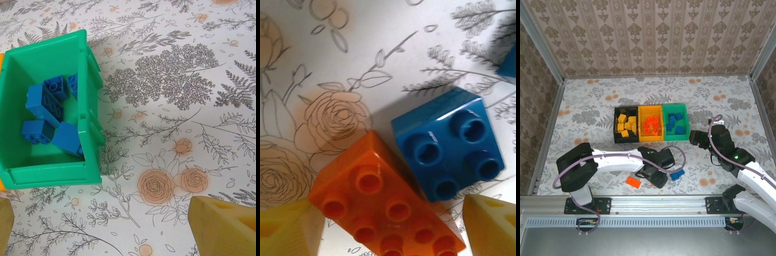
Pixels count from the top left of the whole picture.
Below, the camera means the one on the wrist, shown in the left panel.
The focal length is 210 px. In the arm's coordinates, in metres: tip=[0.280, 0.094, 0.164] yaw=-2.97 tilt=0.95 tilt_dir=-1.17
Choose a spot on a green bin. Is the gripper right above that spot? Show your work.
Green bin: at (86, 80)
Going straight down, the gripper lands at: (144, 222)
Gap right in the image ≈ -0.035 m
Gap up in the image ≈ 0.138 m
Image right, in the arm's axes = (cos(yaw), sin(yaw)) = (cos(-2.97), sin(-2.97)) = (-0.985, -0.171)
Image up, in the arm's axes = (-sin(yaw), cos(yaw)) = (0.171, -0.985)
Move = gap right × image right + gap up × image up = -0.035 × (-0.985, -0.171) + 0.138 × (0.171, -0.985) = (0.058, -0.130) m
Goal = tip + move = (0.280, 0.094) + (0.058, -0.130) = (0.338, -0.036) m
Distance to move = √(0.058² + (-0.130)²) = 0.142 m
Lined up (within 0.02 m)? 0.142 ≥ 0.02, so no
